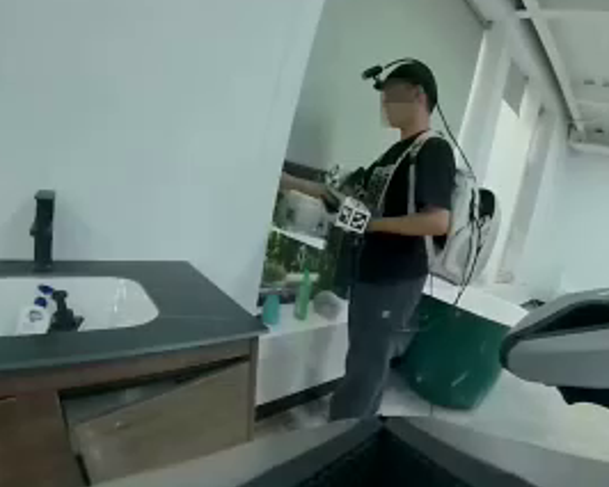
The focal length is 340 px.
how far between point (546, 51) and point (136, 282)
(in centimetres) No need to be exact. 335
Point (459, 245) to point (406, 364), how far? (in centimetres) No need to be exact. 113
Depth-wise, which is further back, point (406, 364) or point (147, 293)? point (406, 364)
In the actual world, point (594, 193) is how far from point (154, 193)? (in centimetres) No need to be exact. 439
